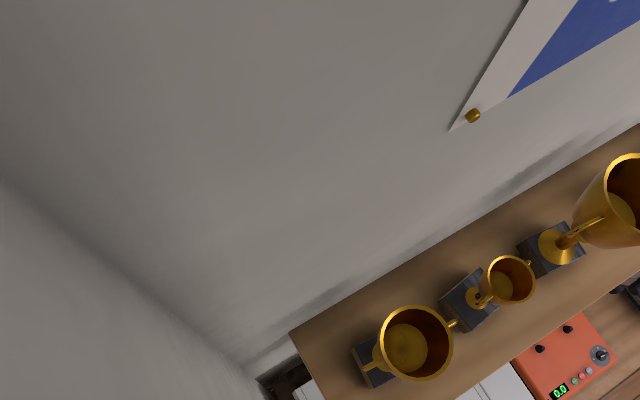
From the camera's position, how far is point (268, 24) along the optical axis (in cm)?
12.7

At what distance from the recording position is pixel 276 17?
0.127 m

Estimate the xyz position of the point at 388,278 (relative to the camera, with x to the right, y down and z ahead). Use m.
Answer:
(0.104, 0.120, 0.770)

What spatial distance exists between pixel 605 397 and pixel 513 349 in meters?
1.948

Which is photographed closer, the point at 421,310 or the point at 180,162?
the point at 180,162

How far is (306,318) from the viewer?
2.335ft

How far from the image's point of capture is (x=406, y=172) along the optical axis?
0.325m

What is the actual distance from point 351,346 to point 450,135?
49.3 centimetres

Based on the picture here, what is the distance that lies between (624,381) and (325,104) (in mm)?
2681

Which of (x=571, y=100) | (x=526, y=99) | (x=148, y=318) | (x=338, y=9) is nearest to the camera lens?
(x=338, y=9)

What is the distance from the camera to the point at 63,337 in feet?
0.347

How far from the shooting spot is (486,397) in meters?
1.116

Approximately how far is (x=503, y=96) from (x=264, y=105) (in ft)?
0.592

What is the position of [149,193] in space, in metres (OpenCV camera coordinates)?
(-0.057, -0.002, 0.168)

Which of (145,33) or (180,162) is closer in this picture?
(145,33)

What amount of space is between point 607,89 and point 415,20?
375 mm

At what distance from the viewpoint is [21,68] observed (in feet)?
0.324

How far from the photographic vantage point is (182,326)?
325 mm

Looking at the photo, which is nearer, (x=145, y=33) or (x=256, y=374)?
(x=145, y=33)

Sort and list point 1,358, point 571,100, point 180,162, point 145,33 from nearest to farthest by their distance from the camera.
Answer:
point 1,358, point 145,33, point 180,162, point 571,100

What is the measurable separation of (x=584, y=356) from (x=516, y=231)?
0.874 metres

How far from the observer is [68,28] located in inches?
3.81

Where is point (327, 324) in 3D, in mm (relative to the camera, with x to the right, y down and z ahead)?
(11, 182, 738)
